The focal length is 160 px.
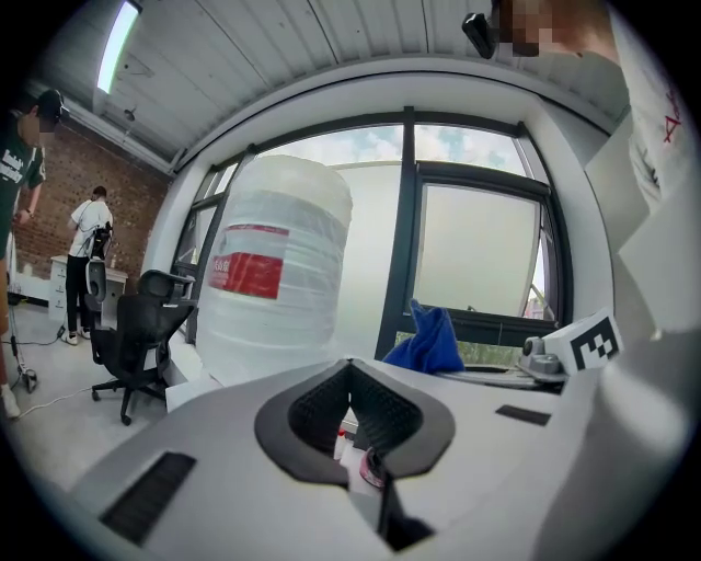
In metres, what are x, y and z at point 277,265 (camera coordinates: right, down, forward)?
(-0.099, -0.020, 0.212)

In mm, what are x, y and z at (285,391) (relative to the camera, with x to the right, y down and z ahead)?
(-30, 50, 64)

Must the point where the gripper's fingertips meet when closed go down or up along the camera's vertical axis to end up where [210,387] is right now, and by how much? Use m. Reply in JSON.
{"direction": "down", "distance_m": 0.162}

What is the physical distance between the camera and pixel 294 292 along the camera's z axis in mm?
223

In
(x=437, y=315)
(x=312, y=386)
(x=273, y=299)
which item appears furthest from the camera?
(x=273, y=299)

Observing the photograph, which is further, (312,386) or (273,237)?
(273,237)

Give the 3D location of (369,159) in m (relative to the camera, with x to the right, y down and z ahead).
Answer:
(0.132, -0.854, 1.014)

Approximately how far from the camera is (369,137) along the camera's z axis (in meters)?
1.063

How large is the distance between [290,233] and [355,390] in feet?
0.672

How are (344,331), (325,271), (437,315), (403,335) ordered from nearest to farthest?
(437,315) → (325,271) → (403,335) → (344,331)

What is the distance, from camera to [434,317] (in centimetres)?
13.4

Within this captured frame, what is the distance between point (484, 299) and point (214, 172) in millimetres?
3395

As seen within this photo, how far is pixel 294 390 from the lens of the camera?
65mm

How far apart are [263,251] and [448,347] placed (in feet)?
0.781

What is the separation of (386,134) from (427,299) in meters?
1.255

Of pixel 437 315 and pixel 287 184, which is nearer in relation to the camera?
pixel 437 315

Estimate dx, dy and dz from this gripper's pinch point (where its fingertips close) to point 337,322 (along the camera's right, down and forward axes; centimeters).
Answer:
(-7.9, 17.8, 77.0)

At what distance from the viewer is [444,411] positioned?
50mm

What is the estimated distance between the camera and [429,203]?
33.07 inches

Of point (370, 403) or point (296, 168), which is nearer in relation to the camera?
point (370, 403)

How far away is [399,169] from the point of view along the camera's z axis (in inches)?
35.51

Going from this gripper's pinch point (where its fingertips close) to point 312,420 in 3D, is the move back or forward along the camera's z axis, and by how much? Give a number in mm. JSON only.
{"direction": "back", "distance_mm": 44}

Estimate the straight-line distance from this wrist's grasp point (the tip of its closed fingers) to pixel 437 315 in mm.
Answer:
74

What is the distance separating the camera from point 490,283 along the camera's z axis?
69.6cm

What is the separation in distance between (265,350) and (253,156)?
2.251m

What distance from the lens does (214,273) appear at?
21.5 cm

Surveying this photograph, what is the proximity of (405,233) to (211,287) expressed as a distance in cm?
73.7
